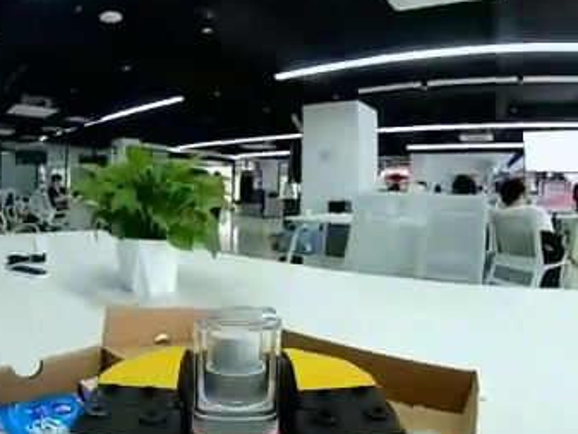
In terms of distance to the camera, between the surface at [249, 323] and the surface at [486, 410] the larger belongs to the surface at [486, 410].
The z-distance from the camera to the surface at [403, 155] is 213.2 inches.
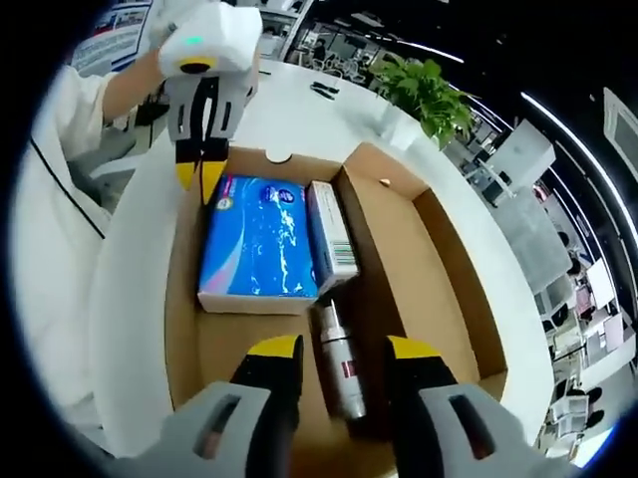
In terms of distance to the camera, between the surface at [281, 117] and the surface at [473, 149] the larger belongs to the surface at [473, 149].
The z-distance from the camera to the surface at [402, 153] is 25.1 inches.
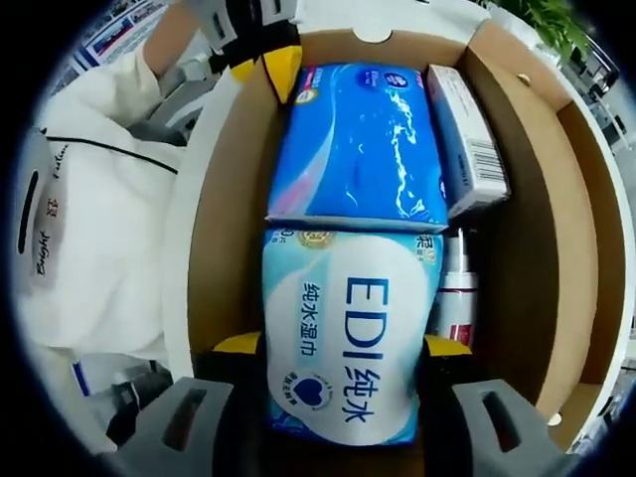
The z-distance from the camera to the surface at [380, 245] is 3.4 inches.
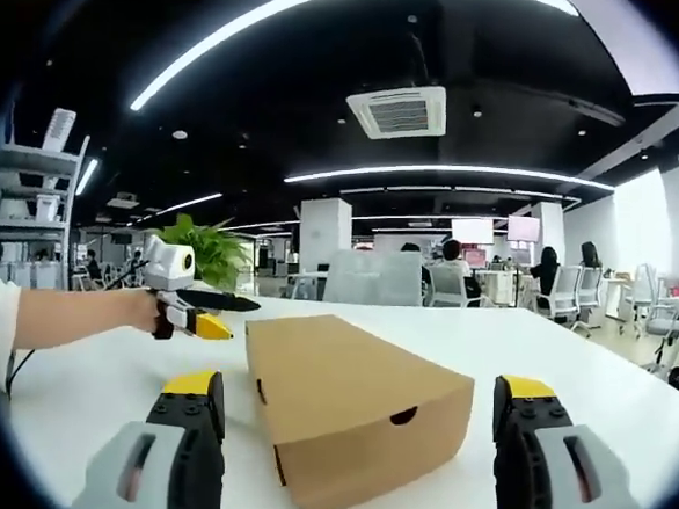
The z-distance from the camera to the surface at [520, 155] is 99.1 inches.
